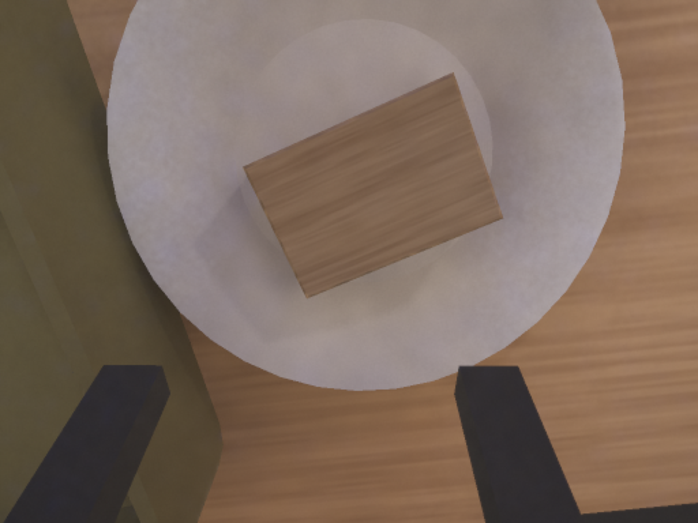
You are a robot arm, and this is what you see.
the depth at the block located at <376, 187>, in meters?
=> 0.134
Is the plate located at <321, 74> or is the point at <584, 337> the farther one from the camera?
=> point at <584, 337>
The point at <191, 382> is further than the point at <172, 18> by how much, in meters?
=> 0.042
